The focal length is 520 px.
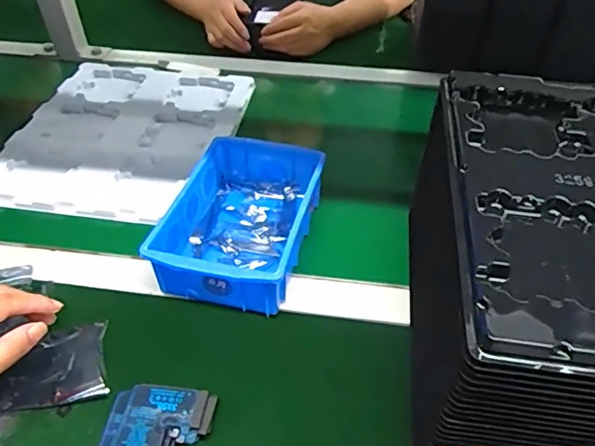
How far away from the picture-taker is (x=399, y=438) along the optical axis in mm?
411

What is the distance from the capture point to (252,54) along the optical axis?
0.877m

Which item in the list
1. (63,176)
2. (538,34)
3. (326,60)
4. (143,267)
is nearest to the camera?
(143,267)

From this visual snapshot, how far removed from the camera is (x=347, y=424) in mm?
417

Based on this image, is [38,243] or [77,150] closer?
[38,243]

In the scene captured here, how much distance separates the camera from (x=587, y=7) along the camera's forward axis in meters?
0.740

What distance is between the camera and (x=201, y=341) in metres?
0.471

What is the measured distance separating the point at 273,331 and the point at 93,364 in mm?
161

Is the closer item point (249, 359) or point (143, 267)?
point (249, 359)

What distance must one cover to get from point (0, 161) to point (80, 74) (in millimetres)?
220

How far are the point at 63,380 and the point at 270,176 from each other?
12.04 inches

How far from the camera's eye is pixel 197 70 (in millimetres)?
838

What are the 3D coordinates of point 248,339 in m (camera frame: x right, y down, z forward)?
(-0.045, 0.106, 0.472)

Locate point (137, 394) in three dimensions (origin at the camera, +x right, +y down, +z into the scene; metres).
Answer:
(-0.129, 0.138, 0.419)

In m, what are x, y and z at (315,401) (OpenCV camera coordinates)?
(0.015, 0.148, 0.429)

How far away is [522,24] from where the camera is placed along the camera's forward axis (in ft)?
2.546

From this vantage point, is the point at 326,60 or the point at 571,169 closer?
the point at 571,169

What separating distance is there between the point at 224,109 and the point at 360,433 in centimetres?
49.4

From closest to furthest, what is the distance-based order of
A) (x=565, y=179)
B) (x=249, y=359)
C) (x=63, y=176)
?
(x=565, y=179) < (x=249, y=359) < (x=63, y=176)

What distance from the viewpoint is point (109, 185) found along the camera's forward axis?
0.637 m

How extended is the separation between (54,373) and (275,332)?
0.194 metres

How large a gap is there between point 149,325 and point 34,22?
3.204 feet

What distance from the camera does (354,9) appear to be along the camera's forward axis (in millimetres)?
907
